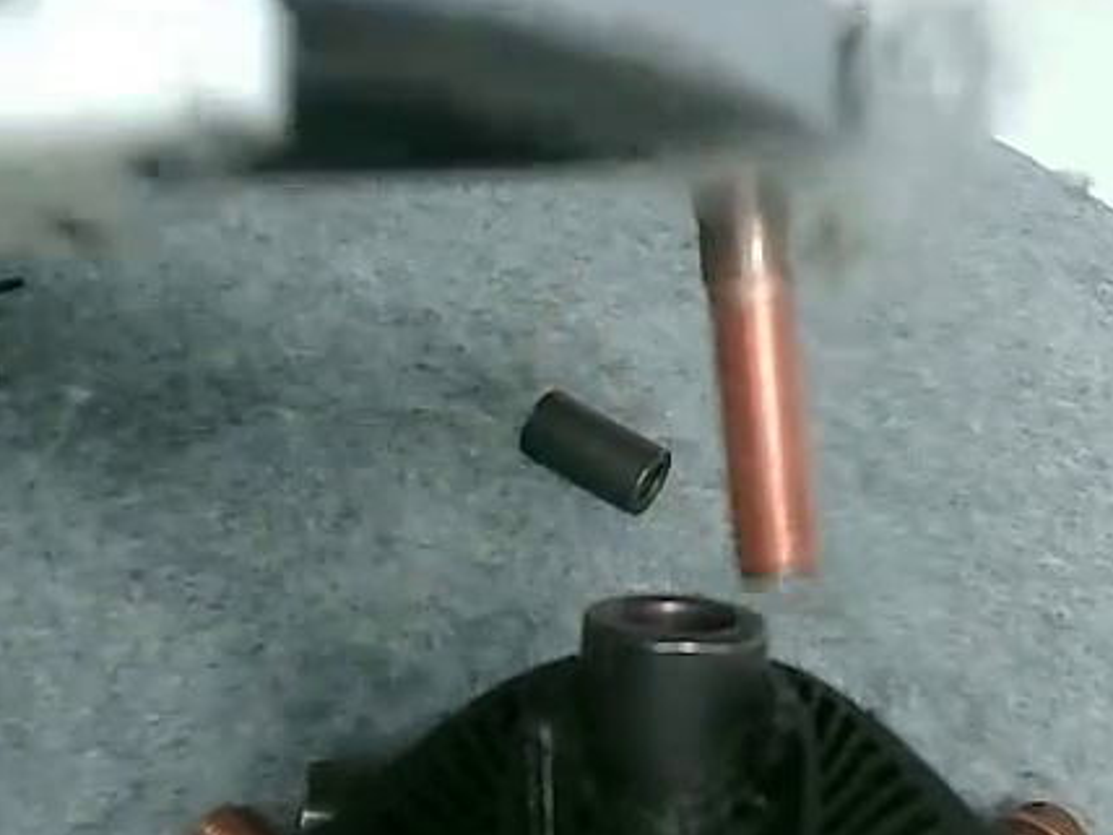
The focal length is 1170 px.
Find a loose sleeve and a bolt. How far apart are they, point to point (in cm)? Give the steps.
Loose sleeve: at (591, 451), depth ≈ 27.9 cm
Bolt: at (758, 391), depth ≈ 11.7 cm
Offset across the image ≈ 3.6 cm
Depth offset = 27.9 - 11.7 = 16.2 cm
Total distance = sqrt(offset across the image^2 + depth offset^2) = sqrt(3.6^2 + 16.2^2) = 16.6 cm
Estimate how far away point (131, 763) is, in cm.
20.9
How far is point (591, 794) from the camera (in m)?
0.112
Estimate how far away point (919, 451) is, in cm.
33.0
